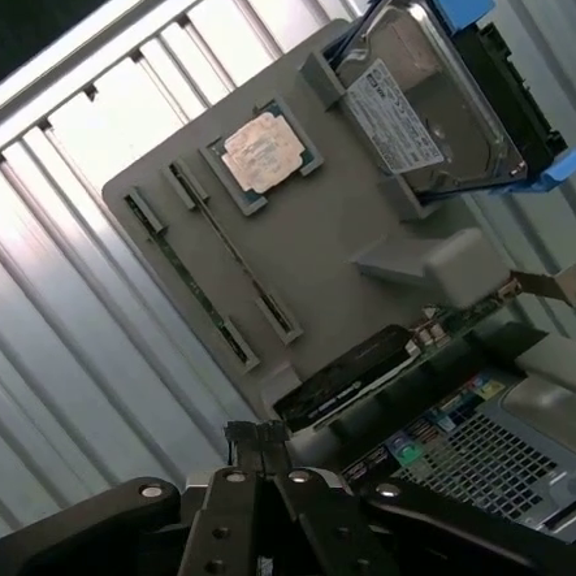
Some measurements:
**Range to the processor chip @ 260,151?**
About 33.9 cm.

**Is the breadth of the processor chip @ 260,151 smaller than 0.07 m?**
yes

